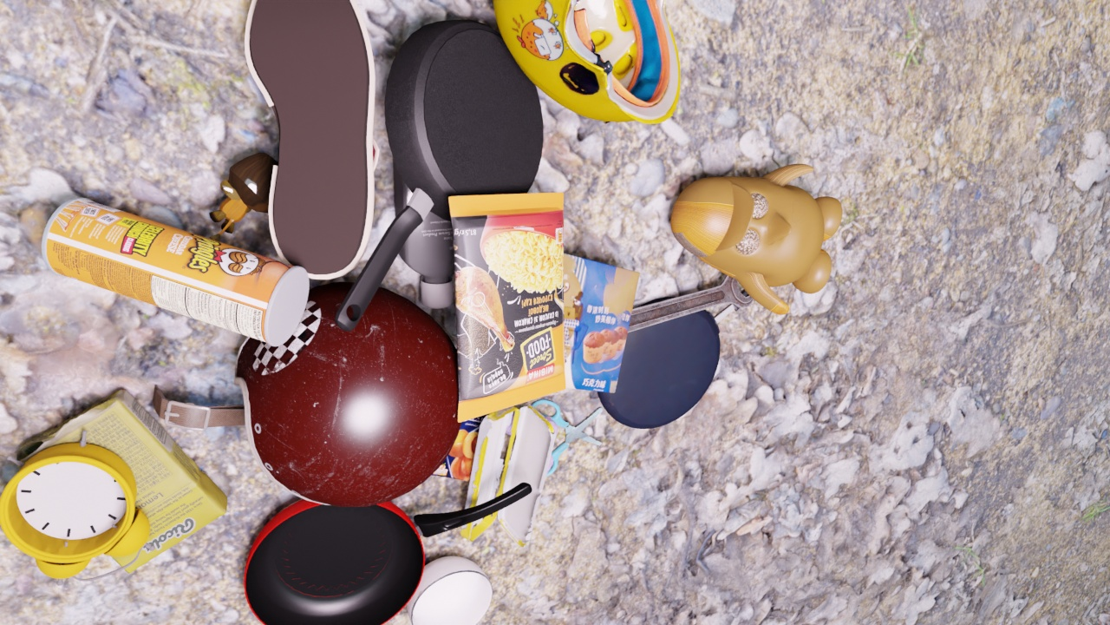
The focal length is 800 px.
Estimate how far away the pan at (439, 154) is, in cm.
78.0
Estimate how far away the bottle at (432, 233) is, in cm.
88.3
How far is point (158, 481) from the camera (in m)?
0.817
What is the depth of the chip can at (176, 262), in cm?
72.0
